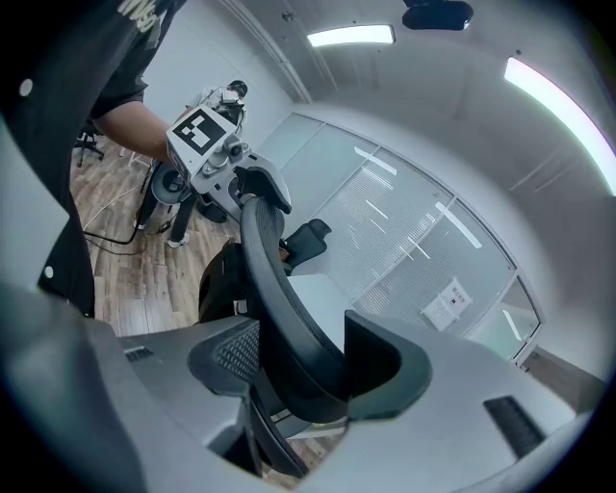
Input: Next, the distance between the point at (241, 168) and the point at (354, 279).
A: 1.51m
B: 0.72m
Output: A
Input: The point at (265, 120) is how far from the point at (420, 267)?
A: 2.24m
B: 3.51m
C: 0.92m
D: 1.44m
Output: B
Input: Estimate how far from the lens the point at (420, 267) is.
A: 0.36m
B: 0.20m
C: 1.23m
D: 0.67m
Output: C
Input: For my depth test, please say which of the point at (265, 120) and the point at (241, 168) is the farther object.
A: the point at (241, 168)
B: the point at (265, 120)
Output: B
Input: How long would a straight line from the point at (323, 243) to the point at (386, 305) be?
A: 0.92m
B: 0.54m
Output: A
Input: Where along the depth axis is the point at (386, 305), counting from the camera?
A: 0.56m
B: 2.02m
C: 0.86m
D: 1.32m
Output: D
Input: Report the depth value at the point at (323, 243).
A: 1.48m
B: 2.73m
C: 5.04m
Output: A
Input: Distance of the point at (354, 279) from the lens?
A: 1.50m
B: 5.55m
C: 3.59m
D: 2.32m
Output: A
